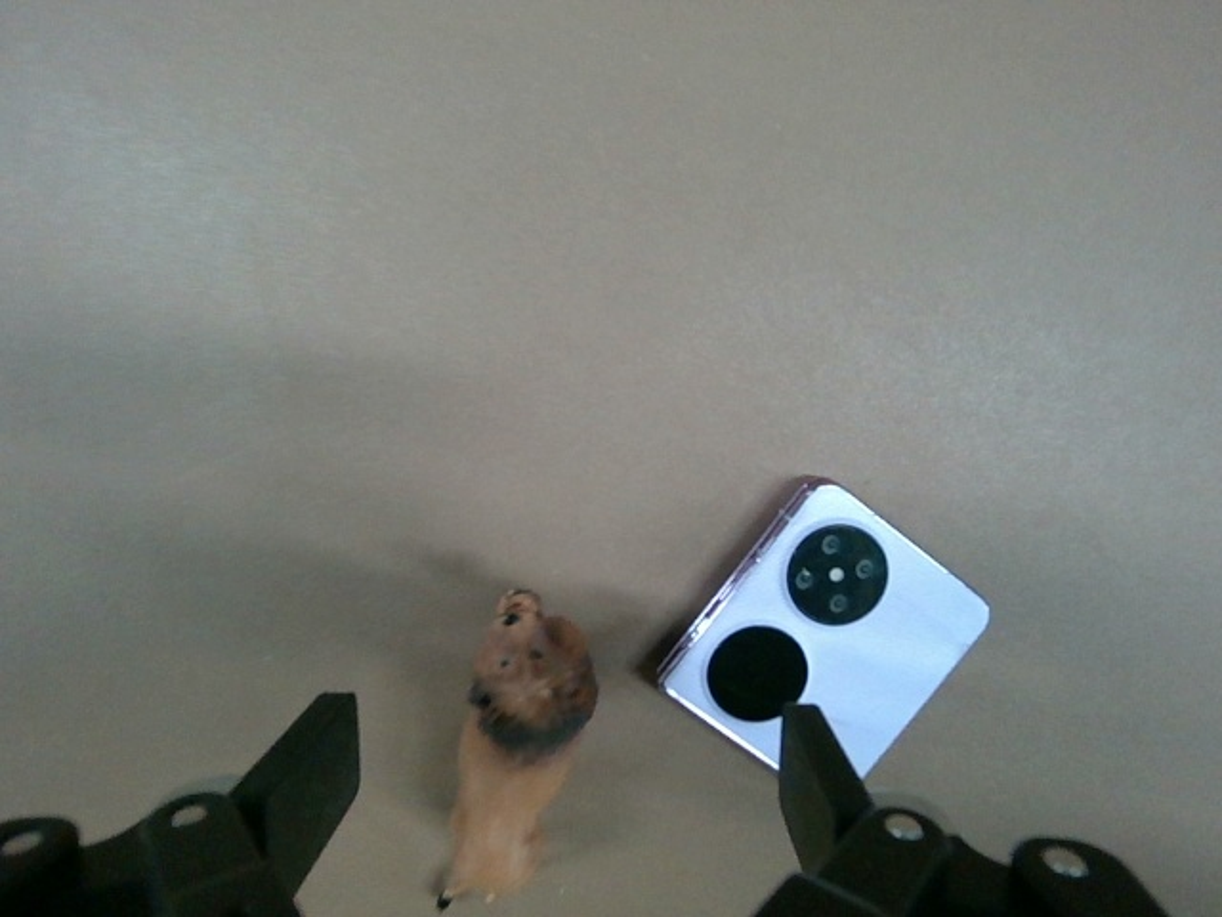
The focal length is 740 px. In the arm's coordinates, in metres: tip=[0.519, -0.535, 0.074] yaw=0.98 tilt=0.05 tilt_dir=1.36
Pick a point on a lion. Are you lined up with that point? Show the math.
Lion: at (516, 744)
Going straight down, the gripper lands at: (571, 721)
Offset right in the image ~ -0.014 m
Offset up in the image ~ -0.006 m
Image right, in the arm's axes = (cos(yaw), sin(yaw)) = (cos(0.98), sin(0.98)) = (0.557, 0.830)
Image up, in the arm's axes = (-sin(yaw), cos(yaw)) = (-0.830, 0.557)
Move = offset right * image right + offset up * image up = -0.014 * (0.557, 0.830) + (-0.006) * (-0.830, 0.557) = (-0.003, -0.015) m
Target = tip + move = (0.519, -0.535) + (-0.003, -0.015) = (0.516, -0.550) m
Length of the move = sqrt((-0.003)**2 + (-0.015)**2) = 0.015 m
Lined up (within 0.02 m)? 0.015 < 0.02, so yes
